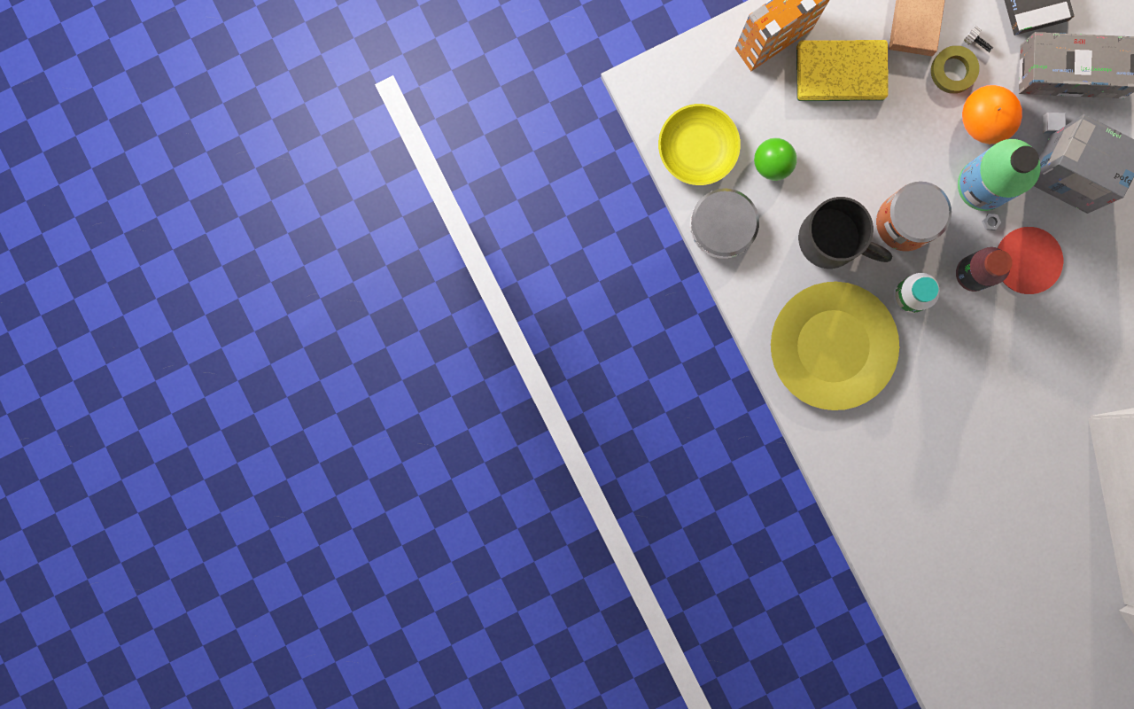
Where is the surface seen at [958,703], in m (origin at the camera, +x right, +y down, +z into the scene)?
(0.487, 0.434, 2.291)

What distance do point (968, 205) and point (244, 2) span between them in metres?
1.287

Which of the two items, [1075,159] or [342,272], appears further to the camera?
[342,272]

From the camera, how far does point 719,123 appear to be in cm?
231.5

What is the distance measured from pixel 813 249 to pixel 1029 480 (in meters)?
0.406

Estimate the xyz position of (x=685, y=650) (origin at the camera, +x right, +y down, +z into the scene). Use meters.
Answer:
(0.189, 0.473, 2.937)

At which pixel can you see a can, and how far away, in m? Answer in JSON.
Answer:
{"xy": [724, 223], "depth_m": 2.285}

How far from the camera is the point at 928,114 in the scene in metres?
2.326

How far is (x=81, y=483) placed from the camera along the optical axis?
9.680 ft

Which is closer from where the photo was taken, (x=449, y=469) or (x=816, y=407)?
(x=816, y=407)

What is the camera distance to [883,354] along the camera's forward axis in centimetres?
230.0

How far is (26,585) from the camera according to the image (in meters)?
2.943

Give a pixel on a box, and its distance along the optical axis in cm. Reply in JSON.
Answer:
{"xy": [1076, 66], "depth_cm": 225.4}

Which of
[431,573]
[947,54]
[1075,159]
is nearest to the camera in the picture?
[1075,159]

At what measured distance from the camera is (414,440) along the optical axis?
2.954 metres

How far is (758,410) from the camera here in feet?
9.698

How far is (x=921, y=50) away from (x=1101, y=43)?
0.217 m

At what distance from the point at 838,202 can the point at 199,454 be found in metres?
1.208

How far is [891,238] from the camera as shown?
2268 mm
